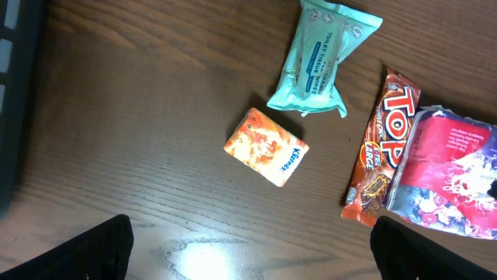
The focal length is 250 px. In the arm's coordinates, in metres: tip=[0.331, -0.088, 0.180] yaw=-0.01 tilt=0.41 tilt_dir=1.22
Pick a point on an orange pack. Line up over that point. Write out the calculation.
Orange pack: pixel (262, 145)
Going straight down, the gripper lands at: (225, 158)
Offset right in the picture ~ 0.037 m
Offset up in the picture ~ 0.018 m
Picture right, in the arm's axes = (cos(yaw), sin(yaw)) = (cos(-0.01), sin(-0.01)) = (1.000, -0.010)
Picture up, in the arm's axes = (-sin(yaw), cos(yaw)) = (0.010, 1.000)
Move = offset right * picture right + offset up * picture up = 0.037 * (1.000, -0.010) + 0.018 * (0.010, 1.000) = (0.037, 0.018) m
Target = tip + move = (0.331, -0.088) + (0.037, 0.018) = (0.368, -0.070) m
Distance to move = sqrt(0.037**2 + 0.018**2) = 0.041 m
Lined up to begin with (within 0.02 m)? 0.041 >= 0.02, so no
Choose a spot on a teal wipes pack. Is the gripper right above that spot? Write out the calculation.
Teal wipes pack: pixel (335, 27)
Going straight down, the gripper lands at: (225, 158)
Offset right in the picture ~ 0.103 m
Offset up in the picture ~ 0.133 m
Picture right, in the arm's axes = (cos(yaw), sin(yaw)) = (cos(-0.01), sin(-0.01)) = (1.000, -0.010)
Picture up, in the arm's axes = (-sin(yaw), cos(yaw)) = (0.010, 1.000)
Move = offset right * picture right + offset up * picture up = 0.103 * (1.000, -0.010) + 0.133 * (0.010, 1.000) = (0.104, 0.132) m
Target = tip + move = (0.331, -0.088) + (0.104, 0.132) = (0.435, 0.044) m
Distance to move = sqrt(0.104**2 + 0.132**2) = 0.168 m
Lined up (within 0.02 m)? 0.168 >= 0.02, so no
